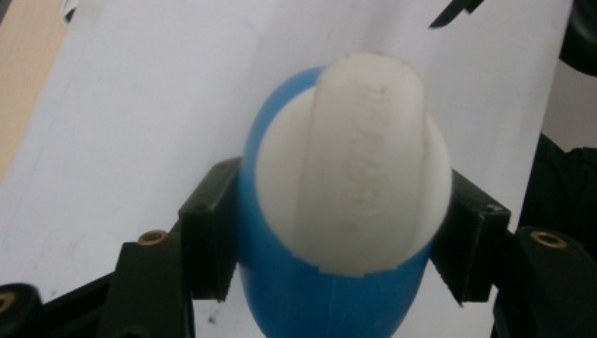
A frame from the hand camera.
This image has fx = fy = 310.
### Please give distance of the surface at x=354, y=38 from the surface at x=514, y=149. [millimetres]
Approx. 201 mm.

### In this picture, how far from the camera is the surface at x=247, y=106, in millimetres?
Approx. 313 mm.

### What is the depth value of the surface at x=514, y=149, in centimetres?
Approx. 31.1 cm.

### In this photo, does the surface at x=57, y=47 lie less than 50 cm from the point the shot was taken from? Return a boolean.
True

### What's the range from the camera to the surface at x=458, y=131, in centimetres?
Approx. 31.2 cm.

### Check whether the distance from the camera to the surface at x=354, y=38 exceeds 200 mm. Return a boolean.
True

